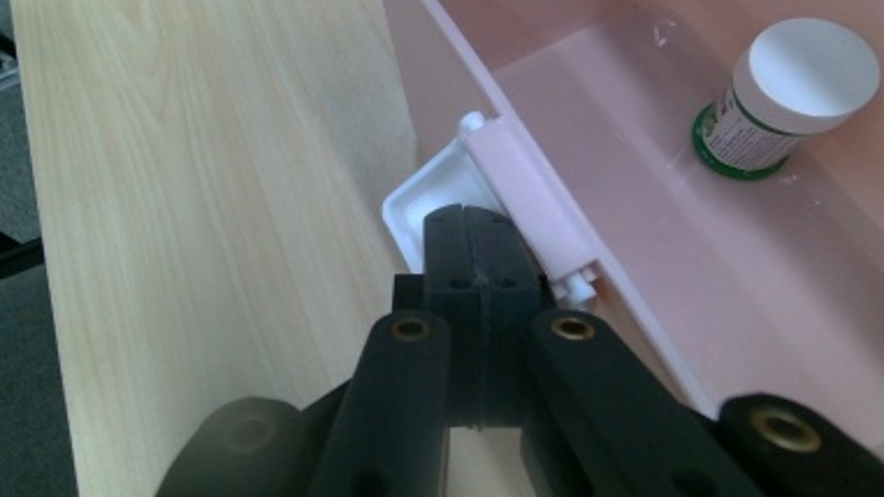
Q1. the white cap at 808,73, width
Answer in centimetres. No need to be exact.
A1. about 4 centimetres

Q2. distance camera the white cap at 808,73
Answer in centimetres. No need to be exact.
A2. about 17 centimetres

